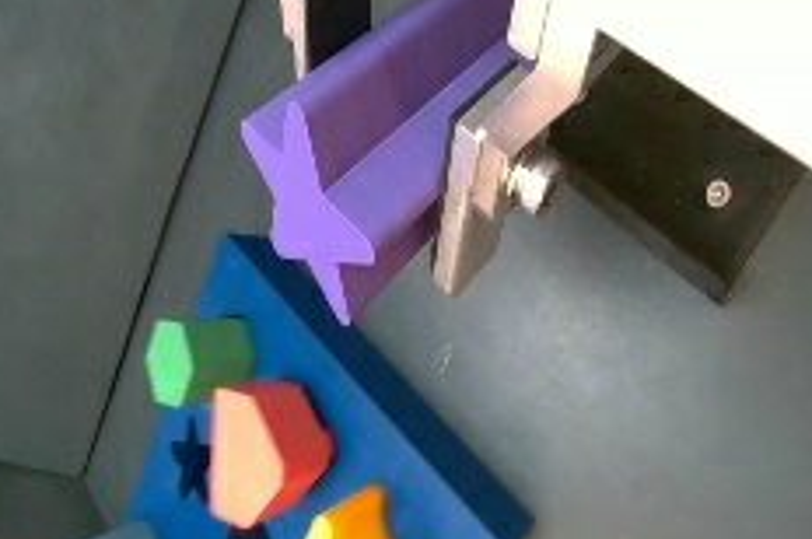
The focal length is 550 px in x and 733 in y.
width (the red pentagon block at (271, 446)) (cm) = 6
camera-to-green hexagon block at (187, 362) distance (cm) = 31
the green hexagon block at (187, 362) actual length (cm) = 6
